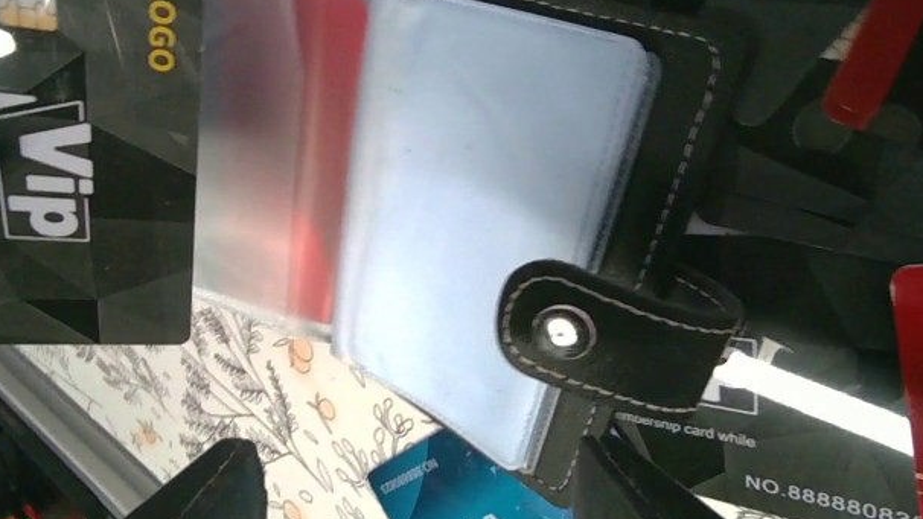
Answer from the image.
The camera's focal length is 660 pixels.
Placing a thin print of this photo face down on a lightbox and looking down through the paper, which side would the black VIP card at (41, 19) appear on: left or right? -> Right.
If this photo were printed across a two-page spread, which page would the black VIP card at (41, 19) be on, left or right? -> Left.
